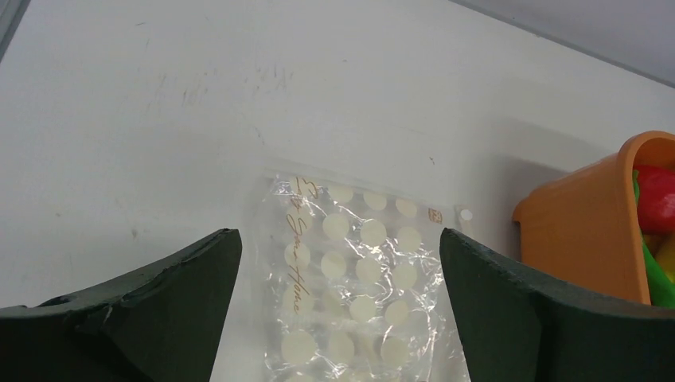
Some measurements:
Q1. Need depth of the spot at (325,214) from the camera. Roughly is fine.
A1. 40 centimeters.

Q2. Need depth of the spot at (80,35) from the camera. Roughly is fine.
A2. 37 centimeters.

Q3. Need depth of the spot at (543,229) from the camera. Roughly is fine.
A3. 41 centimeters.

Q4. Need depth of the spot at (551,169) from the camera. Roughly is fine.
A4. 53 centimeters.

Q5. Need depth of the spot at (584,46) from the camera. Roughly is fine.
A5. 67 centimeters.

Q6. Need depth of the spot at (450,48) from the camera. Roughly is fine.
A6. 54 centimeters.

